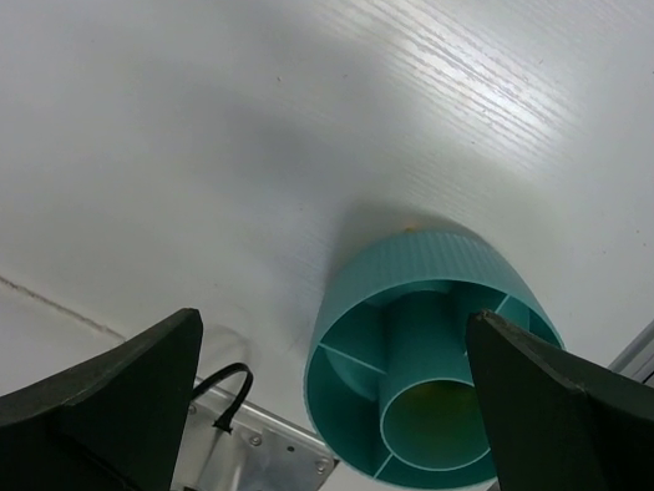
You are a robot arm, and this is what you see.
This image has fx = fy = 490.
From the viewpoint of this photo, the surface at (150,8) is 298 millimeters away.
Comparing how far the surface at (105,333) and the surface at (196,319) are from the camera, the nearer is the surface at (196,319).
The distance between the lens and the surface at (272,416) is 407 millimeters.
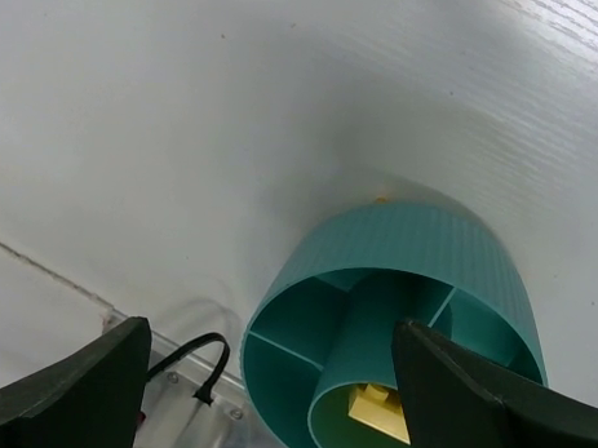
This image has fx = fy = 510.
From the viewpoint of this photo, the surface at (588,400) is 325 millimeters away.
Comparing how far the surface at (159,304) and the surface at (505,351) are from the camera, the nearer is the surface at (505,351).
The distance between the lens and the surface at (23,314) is 434 millimeters.
